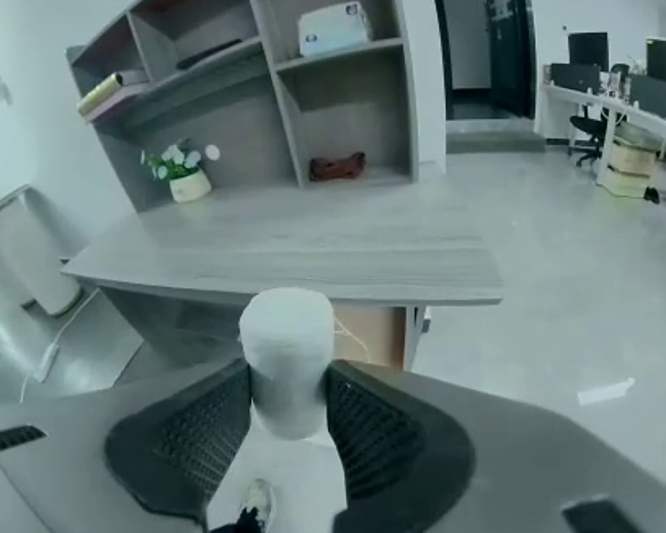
Input: Say whether the small potted plant @ (185, 165) is located less than 100cm from the camera that shot this. True or false?
Output: True.
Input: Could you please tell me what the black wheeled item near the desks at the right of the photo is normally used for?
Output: Sitting on
Input: Please tell me the depth of the spot at pixel (284, 429) as seen from the camera. Reply in plain English.
Output: It's roughly 11.2cm from the lens.
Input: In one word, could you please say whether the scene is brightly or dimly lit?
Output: Brightly
Input: Does the camera see the spot at pixel (85, 310) from a shorter distance than the spot at pixel (82, 121)? True or false?
Output: False.
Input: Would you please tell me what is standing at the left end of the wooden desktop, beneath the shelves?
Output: It is a small potted plant with pale flowers and green leaves.
